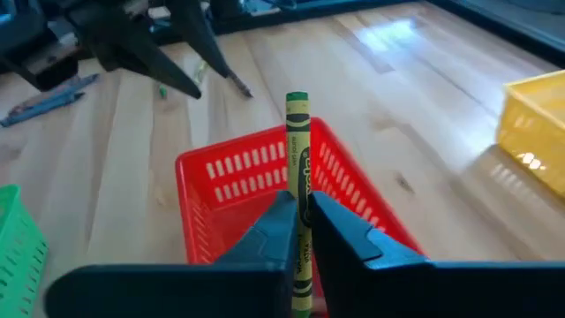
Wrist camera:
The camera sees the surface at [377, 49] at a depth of 40.9 cm.
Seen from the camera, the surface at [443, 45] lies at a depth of 40.7 cm.
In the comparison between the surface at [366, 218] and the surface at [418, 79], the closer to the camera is the surface at [366, 218].
